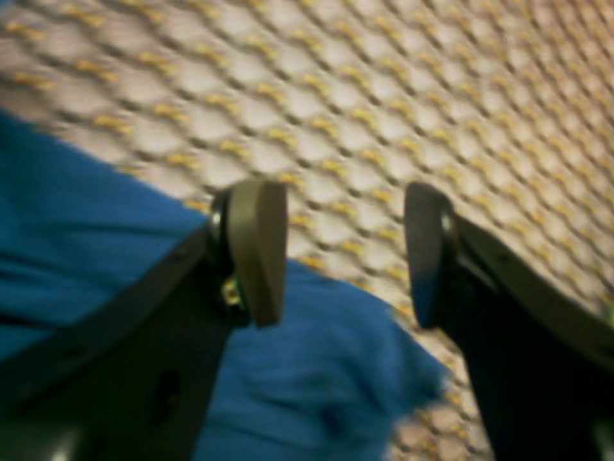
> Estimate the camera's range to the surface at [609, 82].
Approximately 27.0 centimeters.
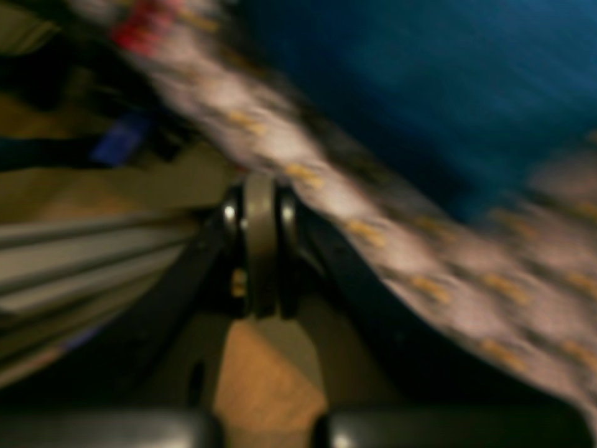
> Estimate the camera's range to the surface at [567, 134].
Approximately 12.3 centimeters.
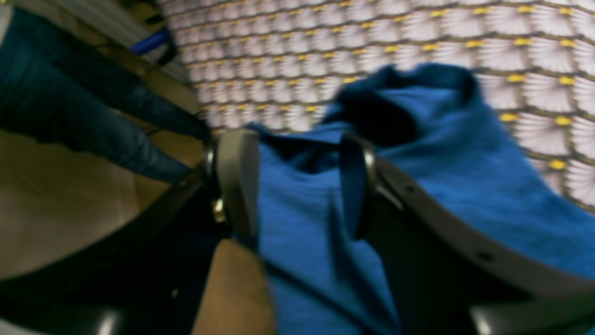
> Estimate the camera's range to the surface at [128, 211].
Approximately 152.9 centimeters.
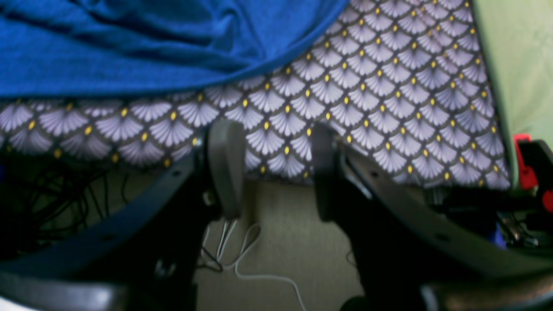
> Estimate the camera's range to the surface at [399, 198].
Approximately 7.0 centimeters.
